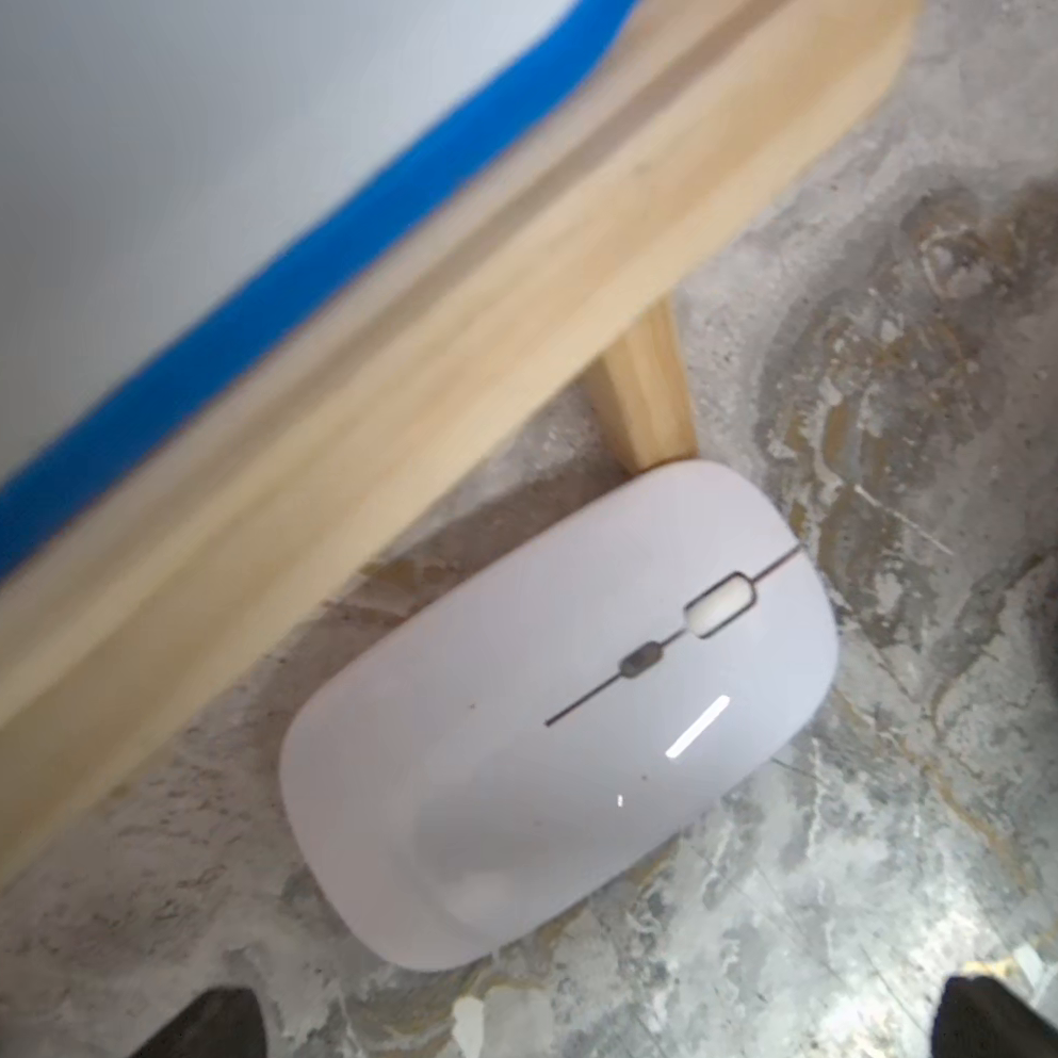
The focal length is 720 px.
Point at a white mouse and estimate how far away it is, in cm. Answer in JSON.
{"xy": [549, 721], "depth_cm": 12.3}
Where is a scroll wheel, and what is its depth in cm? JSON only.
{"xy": [727, 597], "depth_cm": 13.0}
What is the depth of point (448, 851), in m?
0.123
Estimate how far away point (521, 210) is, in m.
0.066
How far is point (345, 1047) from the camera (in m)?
0.139
